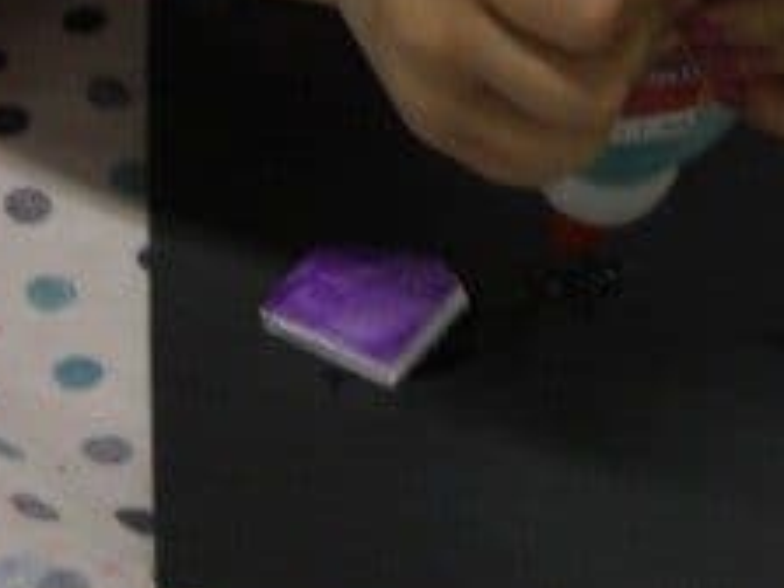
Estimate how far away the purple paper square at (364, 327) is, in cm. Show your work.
Opposite edges: (260, 311), (466, 310)
Physical span ≈ 4.1 cm
Apparent span = √((466 − 260)² + (311 − 310)²) = 206 px
Focal length ≈ 5880 px
Distance = focal length × physical span / apparent span = 5880 × 4.1 / 206 = 117.0 cm
